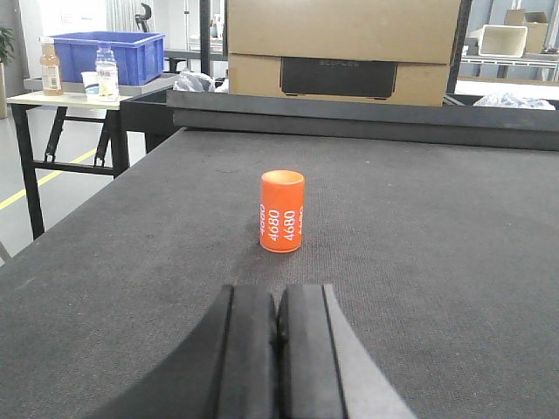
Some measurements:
Prompt: Give the true size of the orange can at pixel (282, 212) along its longest axis. I need it in m.
Response: That's around 0.09 m.

Prompt: What's the range from the camera to the side table at pixel (61, 94) (m)?
Response: Roughly 1.53 m.

Prompt: Am I right that the orange can at pixel (282, 212) is wider than 0.02 m?
Response: yes

